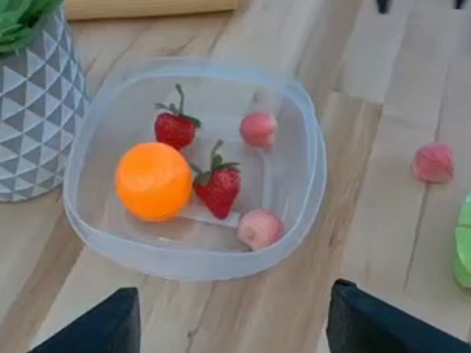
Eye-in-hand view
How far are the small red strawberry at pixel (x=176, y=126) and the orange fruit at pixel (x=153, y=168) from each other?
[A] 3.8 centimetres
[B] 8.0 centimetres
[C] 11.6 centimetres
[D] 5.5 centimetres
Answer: D
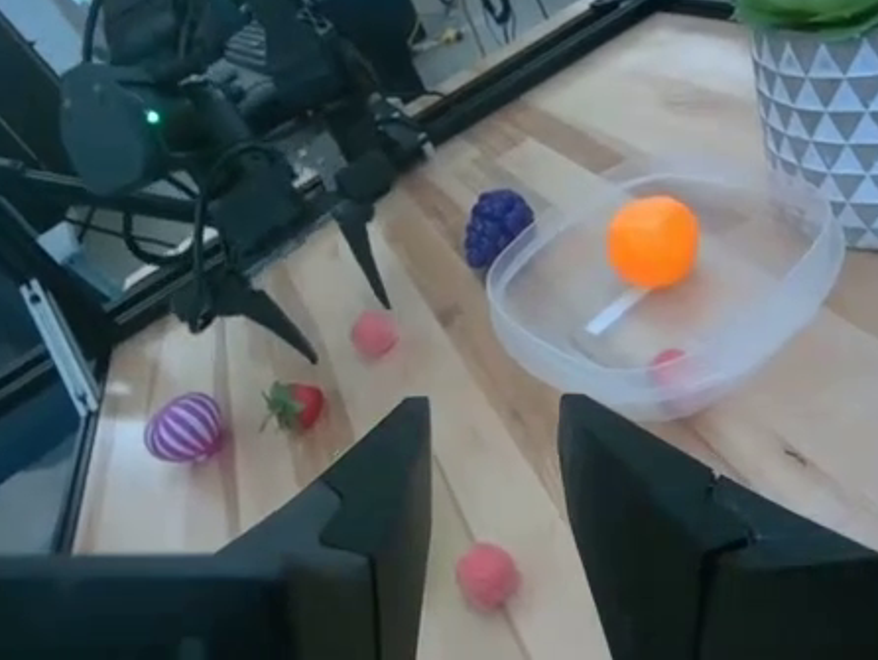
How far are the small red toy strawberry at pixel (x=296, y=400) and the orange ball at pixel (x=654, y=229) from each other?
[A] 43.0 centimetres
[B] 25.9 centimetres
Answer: B
